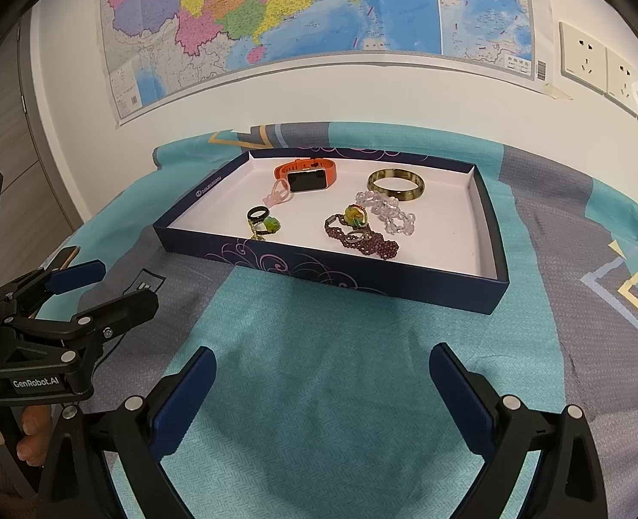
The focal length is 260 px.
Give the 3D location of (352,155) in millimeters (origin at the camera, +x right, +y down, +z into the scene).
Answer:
(40, -126, 299)

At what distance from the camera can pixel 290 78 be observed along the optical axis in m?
0.339

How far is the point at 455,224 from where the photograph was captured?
217 millimetres

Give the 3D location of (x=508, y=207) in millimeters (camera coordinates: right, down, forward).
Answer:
(202, -59, 225)

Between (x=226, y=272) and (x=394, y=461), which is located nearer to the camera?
(x=394, y=461)

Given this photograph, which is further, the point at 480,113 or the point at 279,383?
the point at 480,113

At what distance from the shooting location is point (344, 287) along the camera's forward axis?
7.03 inches

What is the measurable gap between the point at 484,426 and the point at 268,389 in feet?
0.365

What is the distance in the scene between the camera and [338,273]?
17.0 centimetres

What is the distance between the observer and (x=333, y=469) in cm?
9.4

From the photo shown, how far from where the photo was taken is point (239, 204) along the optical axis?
28.3cm

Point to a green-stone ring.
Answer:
(270,224)

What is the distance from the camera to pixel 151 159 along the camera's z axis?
0.562 metres

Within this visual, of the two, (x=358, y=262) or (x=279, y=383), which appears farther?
(x=358, y=262)

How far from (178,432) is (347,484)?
0.266ft

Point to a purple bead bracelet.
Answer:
(362,240)

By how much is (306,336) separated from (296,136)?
33.2cm

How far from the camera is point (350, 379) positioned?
130 millimetres

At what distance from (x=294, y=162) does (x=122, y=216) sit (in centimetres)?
28.7
